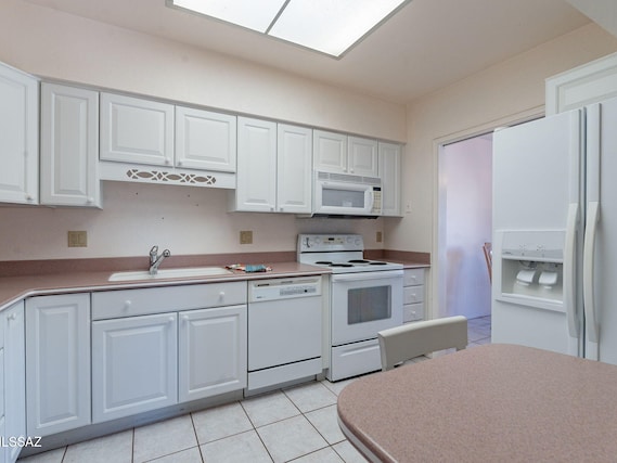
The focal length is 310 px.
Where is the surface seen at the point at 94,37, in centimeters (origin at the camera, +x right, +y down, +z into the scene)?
(-137, -124, 188)

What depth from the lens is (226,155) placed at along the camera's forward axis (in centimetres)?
227

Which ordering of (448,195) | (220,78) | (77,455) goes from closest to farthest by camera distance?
1. (77,455)
2. (220,78)
3. (448,195)

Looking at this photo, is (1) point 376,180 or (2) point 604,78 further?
(1) point 376,180

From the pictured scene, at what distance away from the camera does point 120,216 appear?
217 cm

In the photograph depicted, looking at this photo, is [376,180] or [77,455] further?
[376,180]

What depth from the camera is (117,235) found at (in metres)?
2.16

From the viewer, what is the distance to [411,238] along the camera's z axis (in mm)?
3154

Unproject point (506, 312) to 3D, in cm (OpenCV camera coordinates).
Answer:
(105, 43, 168)

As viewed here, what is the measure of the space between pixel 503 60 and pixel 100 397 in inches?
140

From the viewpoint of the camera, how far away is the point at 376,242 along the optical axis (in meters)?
3.42

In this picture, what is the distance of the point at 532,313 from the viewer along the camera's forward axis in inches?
62.4

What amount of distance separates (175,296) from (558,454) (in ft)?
5.88

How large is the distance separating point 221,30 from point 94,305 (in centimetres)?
187

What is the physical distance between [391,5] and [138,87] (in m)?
1.66

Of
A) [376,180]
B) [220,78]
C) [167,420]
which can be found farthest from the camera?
[376,180]

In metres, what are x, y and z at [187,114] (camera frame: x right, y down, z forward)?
(-0.87, -0.84, 2.14)

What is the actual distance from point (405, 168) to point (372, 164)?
44 centimetres

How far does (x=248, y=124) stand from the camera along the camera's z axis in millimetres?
2370

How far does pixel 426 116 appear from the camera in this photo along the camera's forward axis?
304 centimetres

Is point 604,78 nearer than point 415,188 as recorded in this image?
Yes

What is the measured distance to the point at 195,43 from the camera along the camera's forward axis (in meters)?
2.15

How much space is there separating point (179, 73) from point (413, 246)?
2.55m
